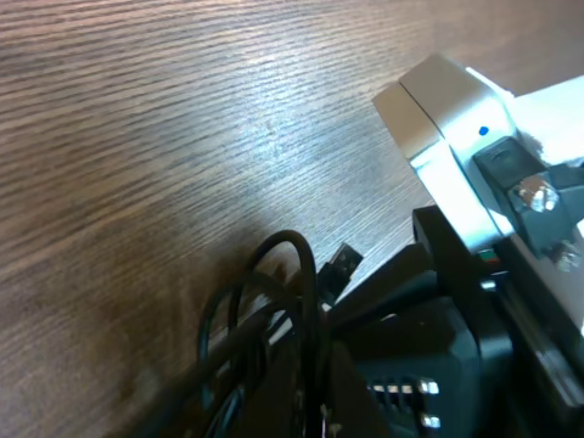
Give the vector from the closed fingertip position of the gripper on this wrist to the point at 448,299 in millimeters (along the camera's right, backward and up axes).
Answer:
(42, -22, 9)

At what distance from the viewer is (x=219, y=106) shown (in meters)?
0.16

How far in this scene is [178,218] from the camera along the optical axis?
15.5 cm

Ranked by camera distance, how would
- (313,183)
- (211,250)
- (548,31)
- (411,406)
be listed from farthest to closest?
(548,31)
(313,183)
(211,250)
(411,406)

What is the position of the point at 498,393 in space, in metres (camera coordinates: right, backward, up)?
(0.059, -0.109, -0.050)

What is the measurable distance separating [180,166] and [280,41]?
0.08 m

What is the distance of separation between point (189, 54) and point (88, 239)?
78 mm

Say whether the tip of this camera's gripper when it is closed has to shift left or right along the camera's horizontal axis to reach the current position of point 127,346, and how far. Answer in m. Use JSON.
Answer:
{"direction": "left", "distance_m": 0.064}

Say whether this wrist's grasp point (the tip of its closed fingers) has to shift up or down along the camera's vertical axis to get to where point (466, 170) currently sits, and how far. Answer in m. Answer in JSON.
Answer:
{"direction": "up", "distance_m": 0.044}

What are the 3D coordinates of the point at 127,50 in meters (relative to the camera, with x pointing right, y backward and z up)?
(-0.057, -0.139, 0.058)

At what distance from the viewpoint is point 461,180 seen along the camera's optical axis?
8.2 cm

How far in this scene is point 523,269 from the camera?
114 mm

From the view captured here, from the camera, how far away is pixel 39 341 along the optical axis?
0.416ft

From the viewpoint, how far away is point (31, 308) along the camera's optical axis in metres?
0.12

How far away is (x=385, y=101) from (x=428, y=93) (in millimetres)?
13

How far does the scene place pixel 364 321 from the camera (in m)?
0.13

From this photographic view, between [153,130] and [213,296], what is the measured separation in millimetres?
69

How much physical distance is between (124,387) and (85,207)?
66 mm

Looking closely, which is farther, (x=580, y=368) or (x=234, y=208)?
(x=234, y=208)

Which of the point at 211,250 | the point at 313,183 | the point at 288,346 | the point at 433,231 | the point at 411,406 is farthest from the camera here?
the point at 313,183

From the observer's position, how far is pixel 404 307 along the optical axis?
0.13 m

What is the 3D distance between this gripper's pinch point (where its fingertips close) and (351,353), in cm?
2.8

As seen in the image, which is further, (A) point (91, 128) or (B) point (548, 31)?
(B) point (548, 31)

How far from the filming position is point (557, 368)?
0.305 feet

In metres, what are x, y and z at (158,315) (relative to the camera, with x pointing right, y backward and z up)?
(-0.050, -0.152, -0.037)

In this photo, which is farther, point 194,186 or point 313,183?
point 313,183

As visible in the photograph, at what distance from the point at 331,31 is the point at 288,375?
184 millimetres
